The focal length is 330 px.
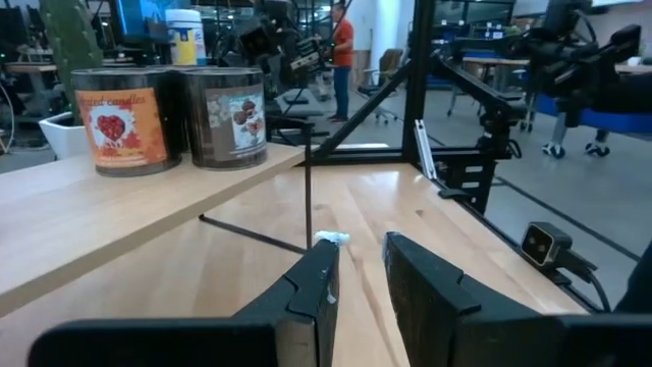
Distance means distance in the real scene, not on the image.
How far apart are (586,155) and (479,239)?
4202 mm

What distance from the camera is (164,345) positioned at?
3.6 centimetres

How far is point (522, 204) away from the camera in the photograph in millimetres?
2552

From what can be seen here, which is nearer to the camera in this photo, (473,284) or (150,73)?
(473,284)

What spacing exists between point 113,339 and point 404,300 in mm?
67

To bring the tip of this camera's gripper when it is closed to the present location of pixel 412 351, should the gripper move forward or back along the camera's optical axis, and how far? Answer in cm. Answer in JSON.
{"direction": "back", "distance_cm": 2.7}

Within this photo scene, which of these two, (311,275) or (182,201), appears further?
(182,201)

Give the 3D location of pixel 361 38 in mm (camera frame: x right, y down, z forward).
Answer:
(487, -2223, 4917)

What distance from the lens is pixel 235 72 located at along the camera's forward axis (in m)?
0.303

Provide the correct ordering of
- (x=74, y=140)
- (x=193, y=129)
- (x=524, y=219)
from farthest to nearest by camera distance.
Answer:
(x=524, y=219), (x=74, y=140), (x=193, y=129)

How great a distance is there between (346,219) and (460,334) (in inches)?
19.12

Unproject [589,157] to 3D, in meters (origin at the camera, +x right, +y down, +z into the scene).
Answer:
(2.921, -0.329, 3.653)

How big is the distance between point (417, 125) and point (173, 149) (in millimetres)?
598

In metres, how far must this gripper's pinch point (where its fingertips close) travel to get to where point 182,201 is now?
0.188

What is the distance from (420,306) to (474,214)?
1.785 feet

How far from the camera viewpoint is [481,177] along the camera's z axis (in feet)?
2.818

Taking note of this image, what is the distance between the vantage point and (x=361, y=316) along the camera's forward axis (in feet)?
1.126

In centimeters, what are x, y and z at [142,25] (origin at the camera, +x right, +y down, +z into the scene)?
(-54.6, -47.1, 95.6)

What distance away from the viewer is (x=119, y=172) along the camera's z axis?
291 millimetres

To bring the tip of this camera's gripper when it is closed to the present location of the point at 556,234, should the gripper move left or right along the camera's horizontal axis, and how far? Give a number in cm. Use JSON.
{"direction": "right", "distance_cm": 26.8}

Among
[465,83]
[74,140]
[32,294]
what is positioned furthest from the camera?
[465,83]

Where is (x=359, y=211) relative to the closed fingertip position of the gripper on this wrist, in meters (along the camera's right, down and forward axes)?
(0.042, 0.023, 0.460)

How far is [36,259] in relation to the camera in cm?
17.9

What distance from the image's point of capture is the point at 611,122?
9.991 ft

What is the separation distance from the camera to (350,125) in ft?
2.510

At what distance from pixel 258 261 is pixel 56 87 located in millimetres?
5347

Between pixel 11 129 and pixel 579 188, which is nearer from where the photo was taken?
pixel 579 188
